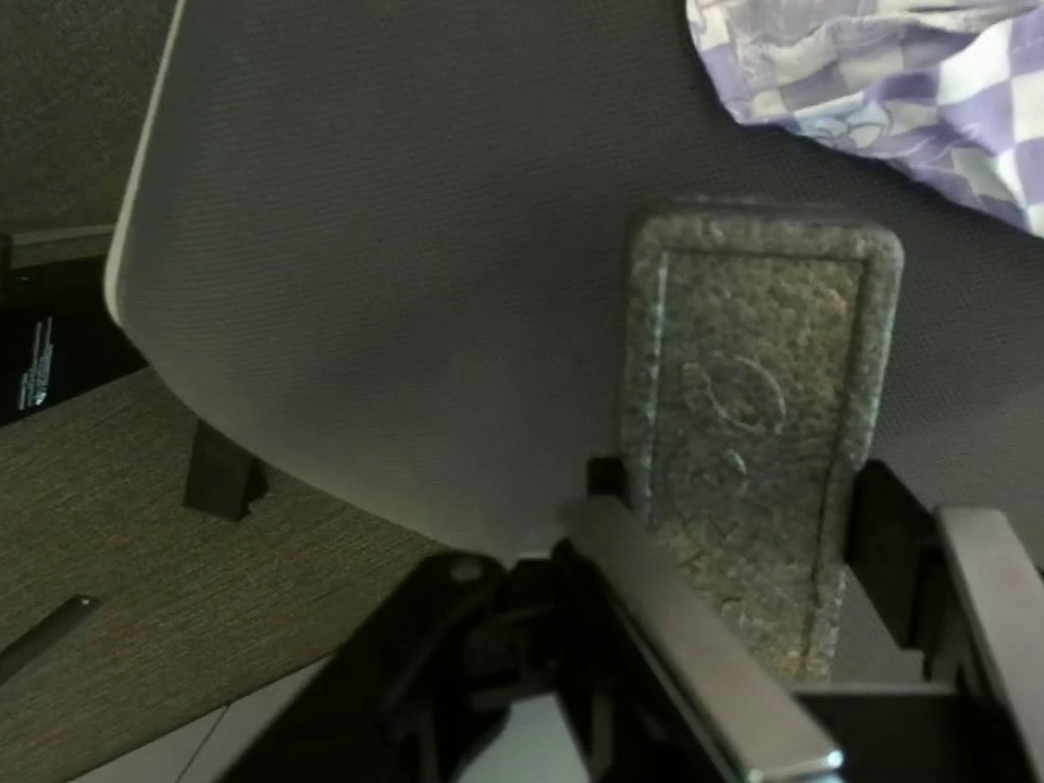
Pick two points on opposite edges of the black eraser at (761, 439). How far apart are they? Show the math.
Physical size ≈ 5.1 cm
Edges: (618, 415), (866, 458)
Size in the image = √((866 - 618)² + (458 - 415)²) = 252 px
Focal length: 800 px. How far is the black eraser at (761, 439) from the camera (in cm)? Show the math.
Distance from the camera = focal length · physical size / size in the image = 800 · 5.1 / 252 = 16.2 cm
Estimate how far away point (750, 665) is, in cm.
8.8
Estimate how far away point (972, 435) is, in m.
0.219
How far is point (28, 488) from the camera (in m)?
1.052
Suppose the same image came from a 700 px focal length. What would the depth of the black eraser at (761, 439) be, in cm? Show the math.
Distance from the camera = focal length · physical size / size in the image = 700 · 5.1 / 252 = 14.2 cm
